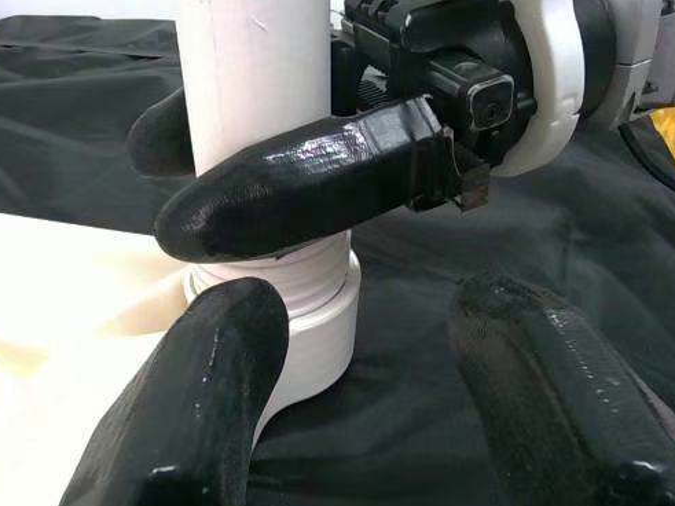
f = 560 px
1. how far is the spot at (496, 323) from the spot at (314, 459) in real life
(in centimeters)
10.7 centimeters
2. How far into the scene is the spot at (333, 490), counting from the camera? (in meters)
0.160 meters
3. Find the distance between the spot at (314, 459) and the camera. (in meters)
0.168 meters
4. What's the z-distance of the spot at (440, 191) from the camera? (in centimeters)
14.0 centimeters
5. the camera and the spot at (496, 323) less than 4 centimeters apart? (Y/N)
N
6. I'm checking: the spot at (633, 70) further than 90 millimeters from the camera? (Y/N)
Y
